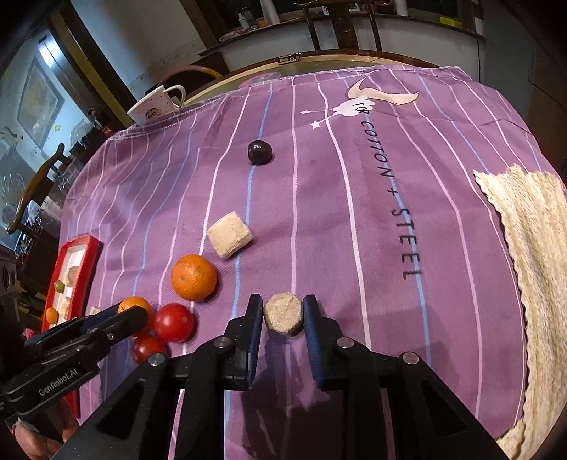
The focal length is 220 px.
<question>Distance of the dark plum at (259,151) from the lens?
1. 8.2 in
2. 44.7 in
3. 14.4 in
4. 25.4 in</question>
<answer>1. 8.2 in</answer>
<question>Distance of the beige cube at (229,234) from the lens?
1. 10.9 in
2. 6.3 in</question>
<answer>2. 6.3 in</answer>
<question>I'd like to know the width of the beige cube at (229,234).
1. 9.1 in
2. 2.4 in
3. 1.2 in
4. 4.6 in</question>
<answer>3. 1.2 in</answer>
